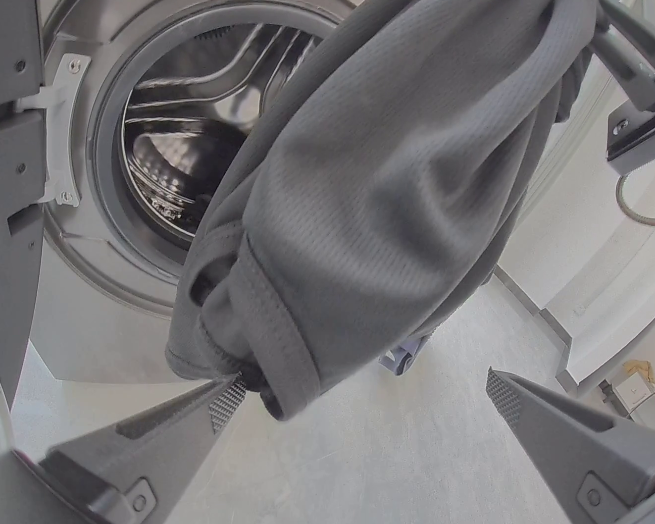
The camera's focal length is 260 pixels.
**Tell me if the spot at pixel (x=508, y=465) is farther away than the spot at pixel (x=206, y=166).**
yes

**Where along the depth axis is the spot at pixel (x=331, y=55), counting from the camera, in cm? Roughly is fine.**
It's about 7 centimetres away.

**Does the gap between the lens and the spot at pixel (x=587, y=155) exceed 90 centimetres?**
yes

**What's the range from the camera to the spot at pixel (x=561, y=213), in cm? Roughly is fine.**
Estimated at 164 centimetres.

**Need depth of the spot at pixel (x=520, y=454) from the camera. Measure in cm. Roughly is fine.**
Its depth is about 65 centimetres.

